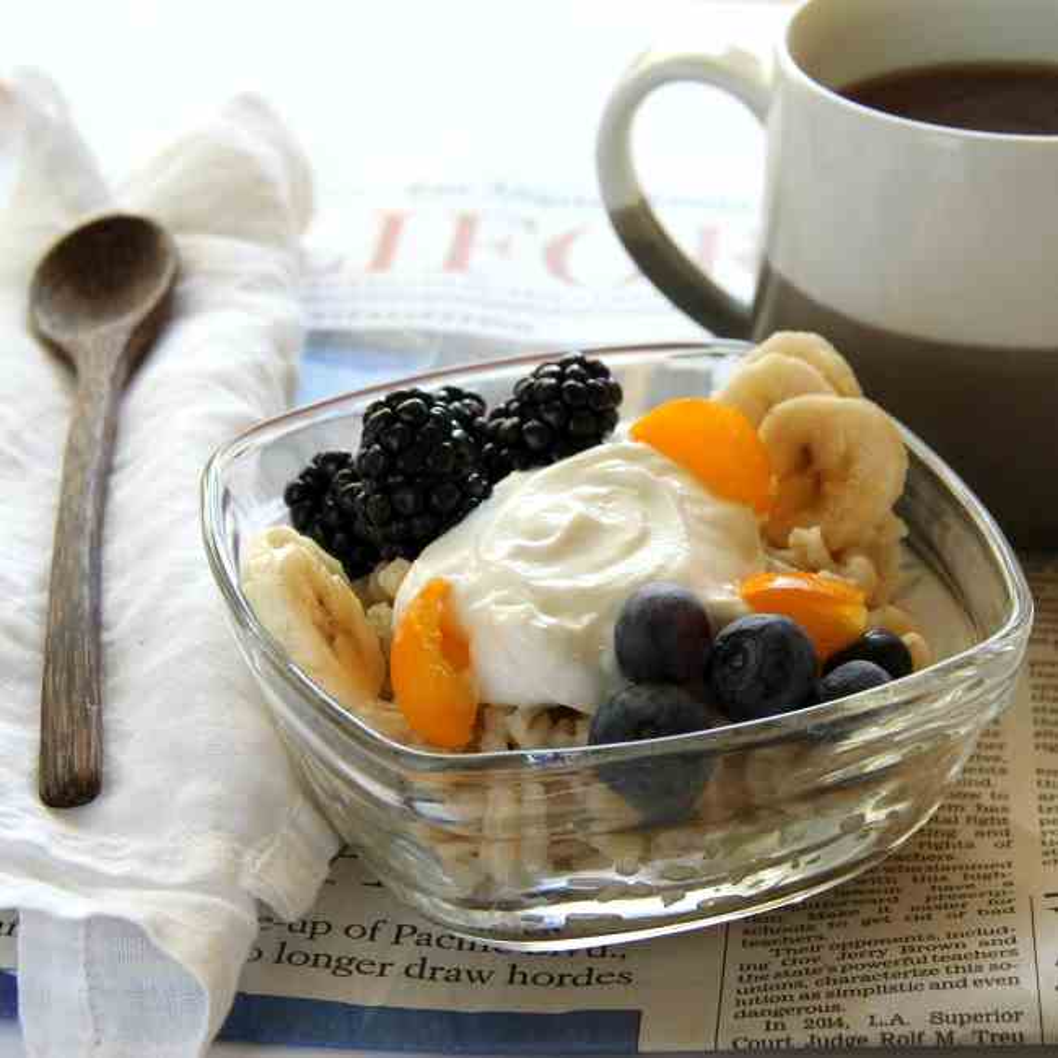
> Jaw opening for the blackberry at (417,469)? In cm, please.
2.1 centimetres
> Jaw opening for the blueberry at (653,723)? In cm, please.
1.8 centimetres
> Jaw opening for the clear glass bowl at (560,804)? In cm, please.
9.8 centimetres
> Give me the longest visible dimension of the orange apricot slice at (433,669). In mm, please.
24 millimetres
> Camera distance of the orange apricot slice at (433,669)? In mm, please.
357 millimetres
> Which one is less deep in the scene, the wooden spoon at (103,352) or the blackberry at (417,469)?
The blackberry
